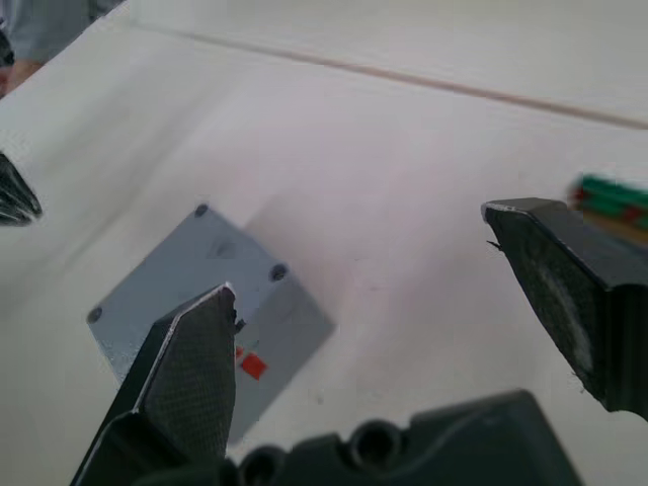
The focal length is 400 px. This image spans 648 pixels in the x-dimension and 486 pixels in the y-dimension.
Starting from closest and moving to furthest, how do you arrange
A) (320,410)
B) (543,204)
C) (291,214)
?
(543,204), (320,410), (291,214)

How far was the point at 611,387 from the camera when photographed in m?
0.064

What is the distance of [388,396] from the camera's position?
0.145 meters

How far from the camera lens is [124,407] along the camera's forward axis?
2.49 inches

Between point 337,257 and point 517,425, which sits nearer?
point 517,425

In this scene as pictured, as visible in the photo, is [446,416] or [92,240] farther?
[92,240]

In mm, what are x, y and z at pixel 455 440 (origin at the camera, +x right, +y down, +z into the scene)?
(15, 23, 46)

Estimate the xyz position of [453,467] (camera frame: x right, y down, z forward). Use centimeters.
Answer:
(1.4, 2.5, 4.4)

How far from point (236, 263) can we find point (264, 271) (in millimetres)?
12

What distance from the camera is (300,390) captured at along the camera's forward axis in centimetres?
15.1

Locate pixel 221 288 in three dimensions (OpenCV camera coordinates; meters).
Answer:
(-0.027, 0.013, 0.105)

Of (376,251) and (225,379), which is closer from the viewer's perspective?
(225,379)

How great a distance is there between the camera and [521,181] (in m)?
0.192

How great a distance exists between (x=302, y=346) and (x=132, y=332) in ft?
0.204

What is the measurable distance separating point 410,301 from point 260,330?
0.064 metres

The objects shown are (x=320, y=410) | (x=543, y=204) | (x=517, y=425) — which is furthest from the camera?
(x=320, y=410)

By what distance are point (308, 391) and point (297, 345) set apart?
17 mm

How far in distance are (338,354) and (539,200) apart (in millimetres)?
97

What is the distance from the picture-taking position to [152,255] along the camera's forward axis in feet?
0.510

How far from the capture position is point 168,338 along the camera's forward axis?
74mm

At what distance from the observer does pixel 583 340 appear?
0.224 ft

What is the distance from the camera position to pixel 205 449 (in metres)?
0.070

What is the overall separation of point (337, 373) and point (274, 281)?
4.6 centimetres
